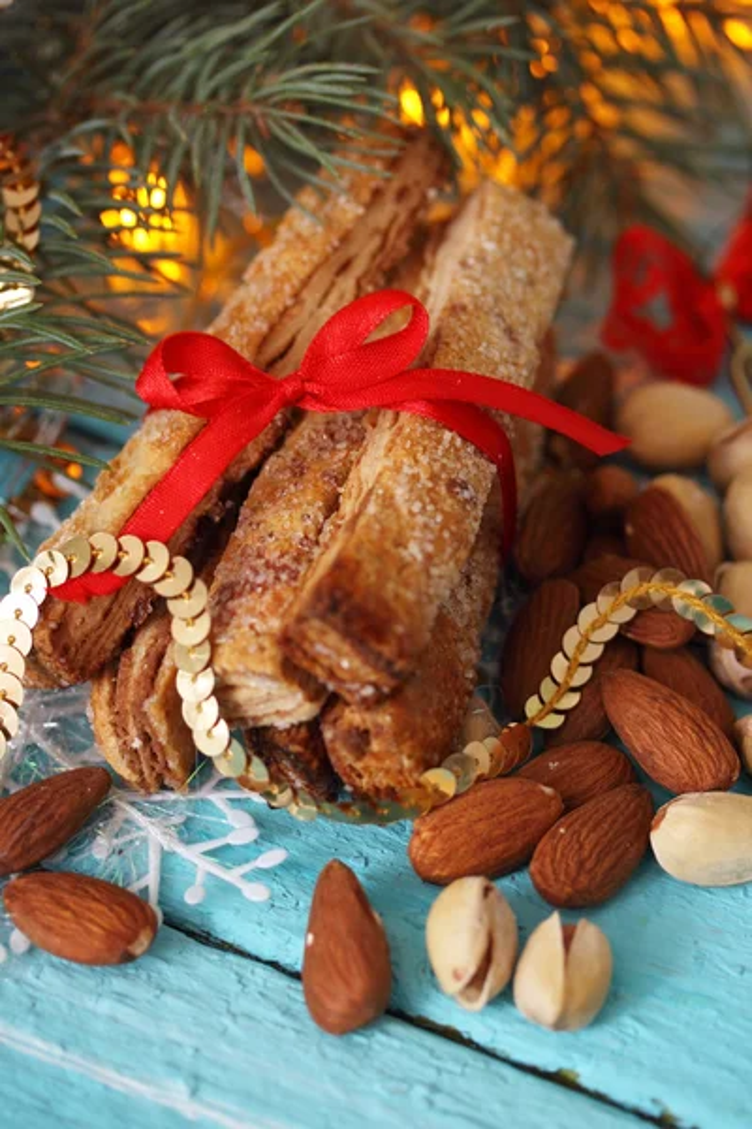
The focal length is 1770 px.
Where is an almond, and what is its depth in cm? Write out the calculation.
Position in the image: (344, 954)
Edges: (339, 862), (348, 1030)
Size in pixels = sqrt((348 - 339)^2 + (1030 - 862)^2) = 168 px
True size ≈ 2.2 cm
Depth = focal length * true size / size in pixels = 1770 * 2.2 / 168 = 23.2 cm
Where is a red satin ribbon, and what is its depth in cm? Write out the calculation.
Position in the image: (320, 386)
Edges: (55, 589), (619, 437)
Size in pixels = sqrt((619 - 55)^2 + (589 - 437)^2) = 584 px
True size ≈ 8.9 cm
Depth = focal length * true size / size in pixels = 1770 * 8.9 / 584 = 27.0 cm
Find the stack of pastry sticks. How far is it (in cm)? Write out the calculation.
Position in the image: (335, 507)
Edges: (183, 783), (482, 185)
Size in pixels = sqrt((482 - 183)^2 + (783 - 185)^2) = 669 px
True size ≈ 9.8 cm
Depth = focal length * true size / size in pixels = 1770 * 9.8 / 669 = 25.9 cm
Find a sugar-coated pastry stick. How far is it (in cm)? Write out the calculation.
Position in the image: (164, 435)
Edges: (44, 680), (420, 138)
Size in pixels = sqrt((420 - 44)^2 + (680 - 138)^2) = 660 px
True size ≈ 10.7 cm
Depth = focal length * true size / size in pixels = 1770 * 10.7 / 660 = 28.7 cm
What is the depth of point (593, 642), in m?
0.274
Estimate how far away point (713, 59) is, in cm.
35.4
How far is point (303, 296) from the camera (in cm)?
29.6
